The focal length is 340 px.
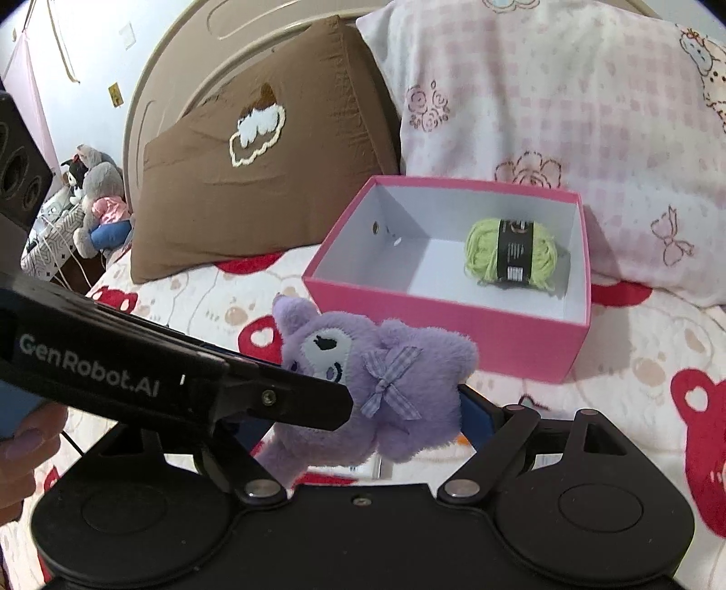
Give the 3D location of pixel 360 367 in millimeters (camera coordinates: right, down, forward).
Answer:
(-1, 21, 129)

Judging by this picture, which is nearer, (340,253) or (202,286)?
(340,253)

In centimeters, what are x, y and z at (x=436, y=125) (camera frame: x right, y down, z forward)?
(9.9, -25.1, 39.4)

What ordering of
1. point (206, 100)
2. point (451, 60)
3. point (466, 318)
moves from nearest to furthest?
1. point (466, 318)
2. point (451, 60)
3. point (206, 100)

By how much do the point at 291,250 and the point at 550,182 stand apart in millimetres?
422

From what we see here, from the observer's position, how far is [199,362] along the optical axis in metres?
0.064

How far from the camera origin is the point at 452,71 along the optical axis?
0.334 meters

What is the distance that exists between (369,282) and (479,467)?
0.417m

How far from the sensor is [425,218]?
47.2cm

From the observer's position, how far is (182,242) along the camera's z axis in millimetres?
593

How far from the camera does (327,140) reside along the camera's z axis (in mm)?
449

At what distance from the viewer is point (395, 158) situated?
0.493m

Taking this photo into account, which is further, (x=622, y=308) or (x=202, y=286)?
(x=202, y=286)

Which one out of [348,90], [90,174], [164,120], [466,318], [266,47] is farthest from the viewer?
[90,174]

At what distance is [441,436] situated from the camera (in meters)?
0.120

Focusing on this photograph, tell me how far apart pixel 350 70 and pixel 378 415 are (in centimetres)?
48.2

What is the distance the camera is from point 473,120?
1.209ft

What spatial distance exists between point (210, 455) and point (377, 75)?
1.770 feet

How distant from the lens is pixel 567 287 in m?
0.372

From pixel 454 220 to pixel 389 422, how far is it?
39.0 centimetres

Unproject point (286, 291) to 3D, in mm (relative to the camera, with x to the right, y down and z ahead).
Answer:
(-117, -34, 511)

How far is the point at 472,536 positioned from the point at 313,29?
1.947 ft

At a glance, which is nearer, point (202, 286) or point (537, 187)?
point (537, 187)
